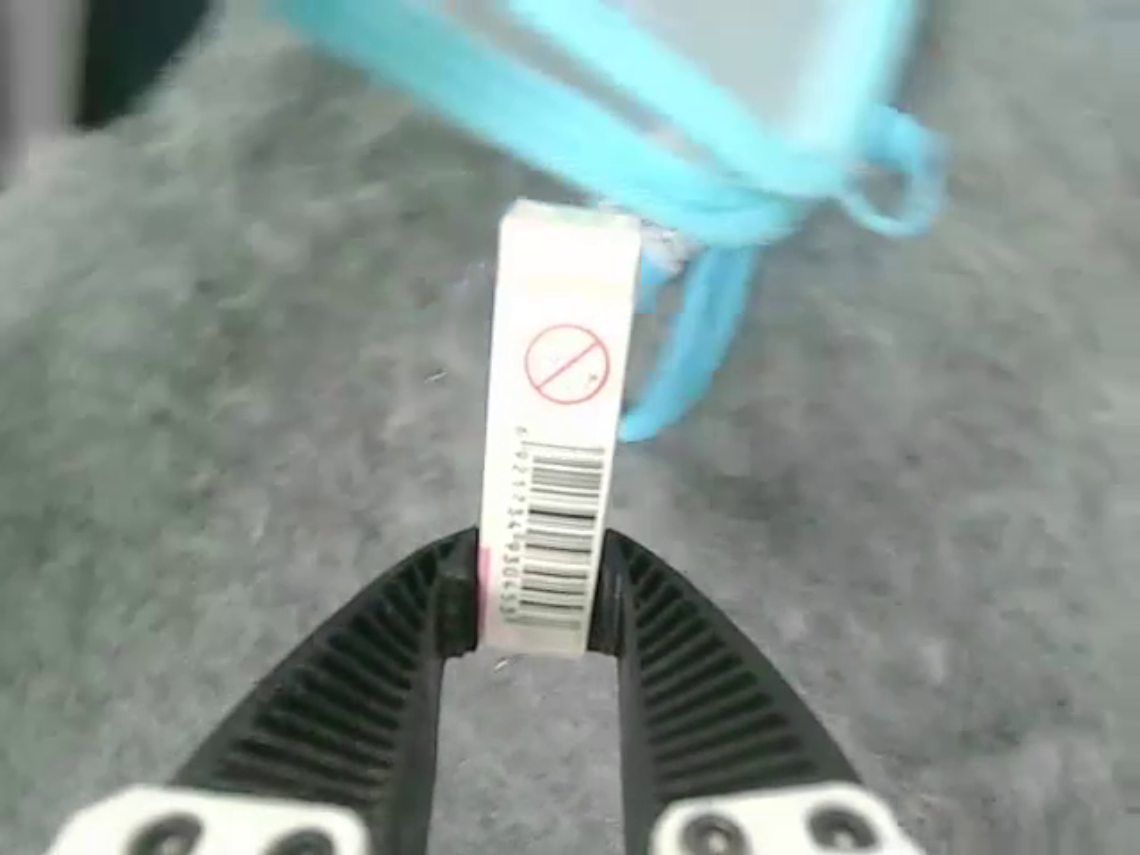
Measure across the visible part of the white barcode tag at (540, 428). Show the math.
Actual span ~ 1.7 cm
Opposite edges: (486, 423), (614, 435)
Span in the image = sqrt((614 - 486)**2 + (435 - 423)**2) = 129 px
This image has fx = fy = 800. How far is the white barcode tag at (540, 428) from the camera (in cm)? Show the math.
Depth = focal length * actual span / span in the image = 800 * 1.7 / 129 = 10.5 cm
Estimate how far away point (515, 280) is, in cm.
9.7
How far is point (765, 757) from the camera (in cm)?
8.6
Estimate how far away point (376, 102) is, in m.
0.201
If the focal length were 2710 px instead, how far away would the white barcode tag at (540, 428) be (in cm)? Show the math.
Depth = focal length * actual span / span in the image = 2710 * 1.7 / 129 = 35.7 cm
